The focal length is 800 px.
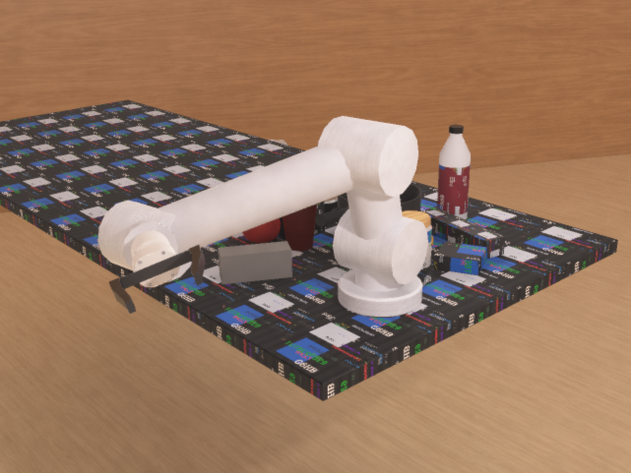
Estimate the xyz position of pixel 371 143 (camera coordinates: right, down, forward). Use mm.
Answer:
(83, -139, 1194)

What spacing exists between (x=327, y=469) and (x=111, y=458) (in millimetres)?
639

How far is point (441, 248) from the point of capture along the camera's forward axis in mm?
1516

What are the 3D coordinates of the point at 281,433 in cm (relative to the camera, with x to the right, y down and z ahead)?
(-10.6, 60.7, 248.0)

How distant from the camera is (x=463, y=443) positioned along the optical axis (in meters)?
2.42

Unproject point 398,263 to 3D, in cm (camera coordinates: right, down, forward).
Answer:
(13.2, 4.2, 128.7)

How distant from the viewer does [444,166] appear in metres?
1.70

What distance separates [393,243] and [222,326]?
12.05 inches

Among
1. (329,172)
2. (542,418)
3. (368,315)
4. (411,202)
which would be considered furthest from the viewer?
(542,418)

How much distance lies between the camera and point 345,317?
132.3 centimetres

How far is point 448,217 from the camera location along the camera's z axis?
5.406 ft

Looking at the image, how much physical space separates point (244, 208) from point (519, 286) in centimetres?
52.1

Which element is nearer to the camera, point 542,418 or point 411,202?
point 411,202

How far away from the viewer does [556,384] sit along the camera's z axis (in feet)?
8.94

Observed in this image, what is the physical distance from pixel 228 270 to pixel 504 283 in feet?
1.61

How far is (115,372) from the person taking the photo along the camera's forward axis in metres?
2.83

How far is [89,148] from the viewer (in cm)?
234.3

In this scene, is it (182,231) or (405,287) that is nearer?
(182,231)

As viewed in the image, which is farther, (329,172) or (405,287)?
(405,287)

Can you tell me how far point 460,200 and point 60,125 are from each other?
1493 millimetres

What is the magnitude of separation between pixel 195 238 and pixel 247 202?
10.2cm

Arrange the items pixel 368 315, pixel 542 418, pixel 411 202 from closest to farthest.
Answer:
pixel 368 315
pixel 411 202
pixel 542 418

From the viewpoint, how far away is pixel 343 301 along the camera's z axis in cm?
134.8
